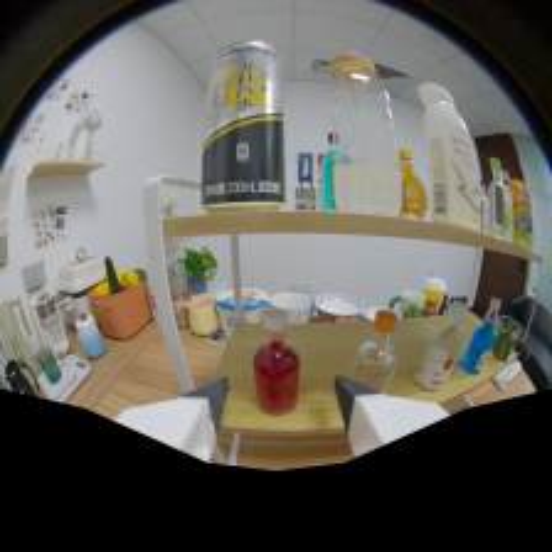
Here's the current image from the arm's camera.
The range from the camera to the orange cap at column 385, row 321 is 6 in.
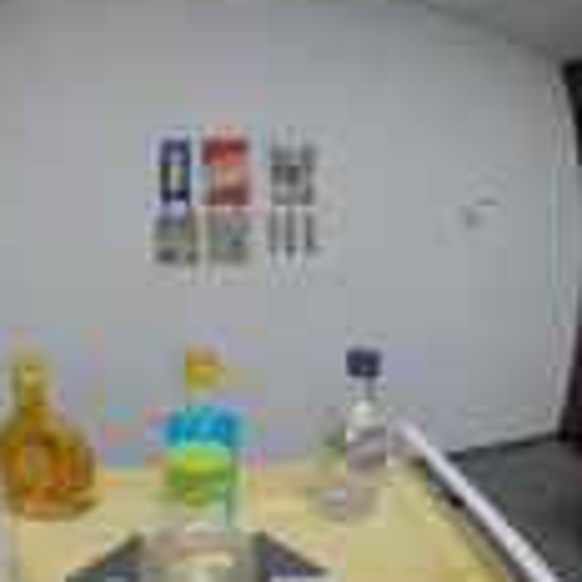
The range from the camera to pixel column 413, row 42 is 78 in.
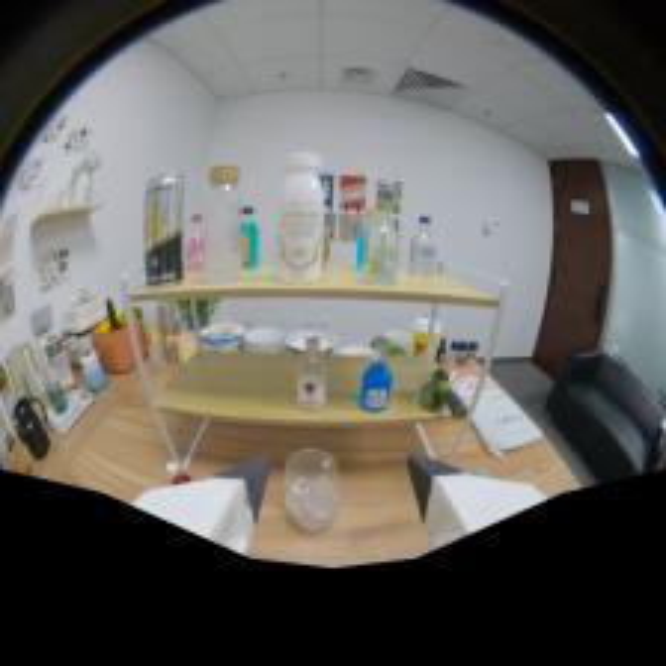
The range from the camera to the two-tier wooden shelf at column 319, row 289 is 10 in.
